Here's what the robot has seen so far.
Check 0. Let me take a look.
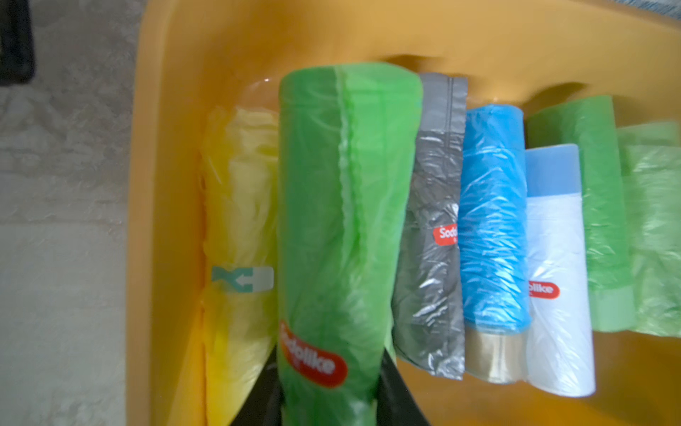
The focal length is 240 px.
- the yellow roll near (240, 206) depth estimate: 10.2 cm
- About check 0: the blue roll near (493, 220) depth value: 13.4 cm
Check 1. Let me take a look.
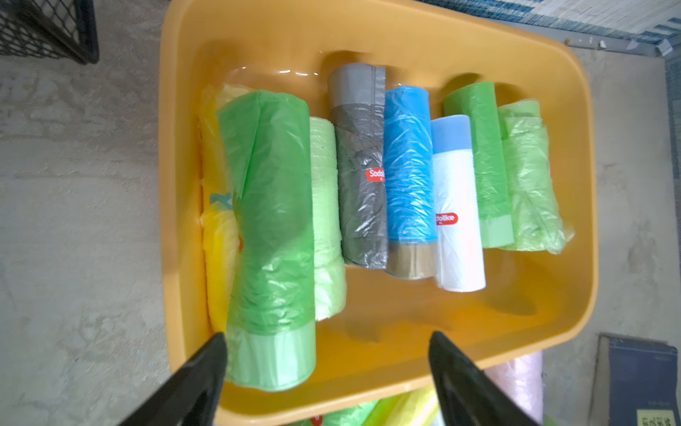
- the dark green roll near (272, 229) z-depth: 12.5 cm
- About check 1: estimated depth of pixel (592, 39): 35.1 cm
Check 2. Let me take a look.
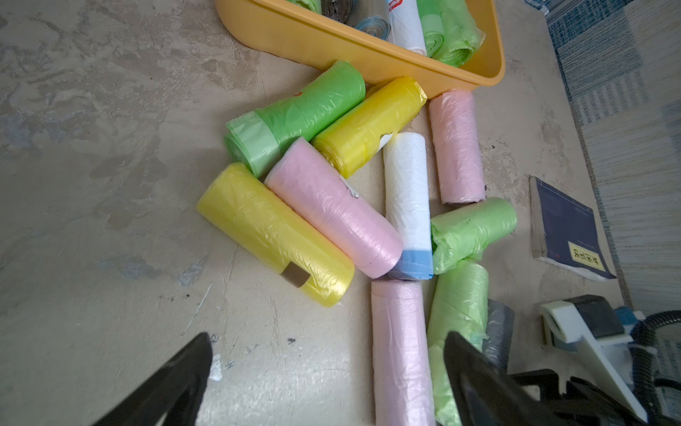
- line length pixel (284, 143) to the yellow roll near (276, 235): 7.4 cm
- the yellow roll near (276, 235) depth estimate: 17.4 cm
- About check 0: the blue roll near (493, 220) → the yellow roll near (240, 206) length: 13.5 cm
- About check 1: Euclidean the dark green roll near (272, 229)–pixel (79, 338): 16.1 cm
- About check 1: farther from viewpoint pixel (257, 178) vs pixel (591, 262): pixel (591, 262)
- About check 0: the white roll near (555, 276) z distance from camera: 14.6 cm
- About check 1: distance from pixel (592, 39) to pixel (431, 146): 38.5 cm
